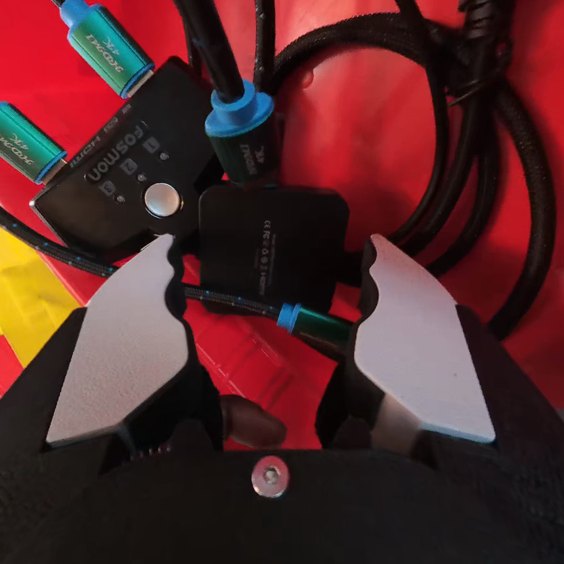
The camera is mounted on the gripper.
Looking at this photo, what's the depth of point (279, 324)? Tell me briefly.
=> Along the camera's viewing axis, point (279, 324) is 12.3 cm out.
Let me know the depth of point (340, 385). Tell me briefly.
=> In camera coordinates, point (340, 385) has a depth of 11.9 cm.
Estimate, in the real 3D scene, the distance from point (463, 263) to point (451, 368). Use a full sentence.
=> The segment joining point (463, 263) and point (451, 368) has a length of 8.2 cm.
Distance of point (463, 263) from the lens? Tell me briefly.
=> Point (463, 263) has a depth from the camera of 13.9 cm.
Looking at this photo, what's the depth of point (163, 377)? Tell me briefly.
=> Looking through the camera, point (163, 377) is about 6.9 cm away.
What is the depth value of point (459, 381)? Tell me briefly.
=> By my estimate, point (459, 381) is 7.1 cm from the camera.
